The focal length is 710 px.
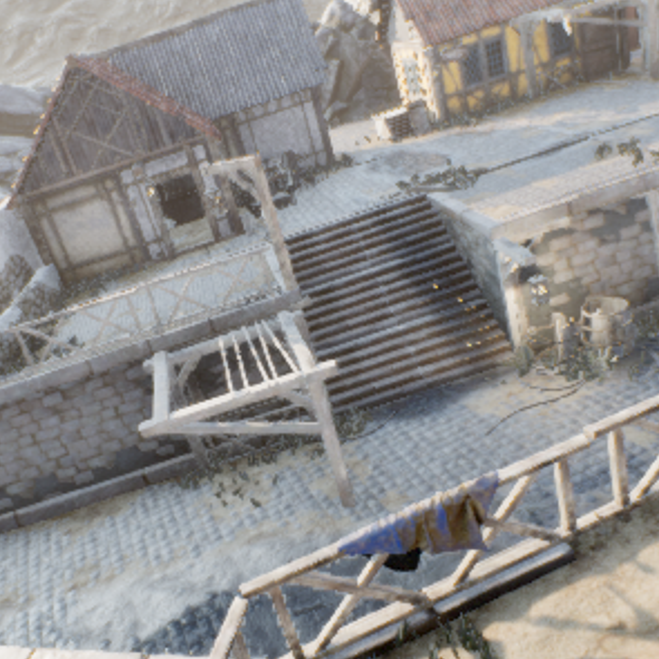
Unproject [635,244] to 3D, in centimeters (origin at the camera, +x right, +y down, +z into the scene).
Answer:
(679, -189, 1720)

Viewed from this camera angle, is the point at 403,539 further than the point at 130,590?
No

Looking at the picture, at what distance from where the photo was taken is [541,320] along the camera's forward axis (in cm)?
1717

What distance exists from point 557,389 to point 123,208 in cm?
1254

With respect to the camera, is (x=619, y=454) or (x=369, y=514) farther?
(x=369, y=514)

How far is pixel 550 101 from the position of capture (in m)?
26.3

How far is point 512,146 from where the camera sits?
22102 mm

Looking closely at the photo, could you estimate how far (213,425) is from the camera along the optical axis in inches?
498

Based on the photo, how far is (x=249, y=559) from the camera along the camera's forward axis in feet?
43.0

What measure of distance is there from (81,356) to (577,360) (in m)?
10.8

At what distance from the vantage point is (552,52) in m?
27.3

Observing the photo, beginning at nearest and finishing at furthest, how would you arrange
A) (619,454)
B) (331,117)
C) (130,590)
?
(619,454) < (130,590) < (331,117)

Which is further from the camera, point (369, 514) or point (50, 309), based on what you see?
point (50, 309)

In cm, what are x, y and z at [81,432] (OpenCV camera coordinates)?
(-573, 236, 1576)

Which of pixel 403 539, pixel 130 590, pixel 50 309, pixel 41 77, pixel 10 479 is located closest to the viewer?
pixel 403 539

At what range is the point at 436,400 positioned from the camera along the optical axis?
16595mm

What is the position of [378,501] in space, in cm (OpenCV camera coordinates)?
(87, 331, 1381)

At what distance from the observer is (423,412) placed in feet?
53.5

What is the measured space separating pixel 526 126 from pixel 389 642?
67.3 ft

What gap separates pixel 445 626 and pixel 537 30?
25.0 m

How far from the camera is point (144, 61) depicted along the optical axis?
24864 mm

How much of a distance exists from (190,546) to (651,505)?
29.6 ft

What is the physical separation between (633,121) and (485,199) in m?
5.65
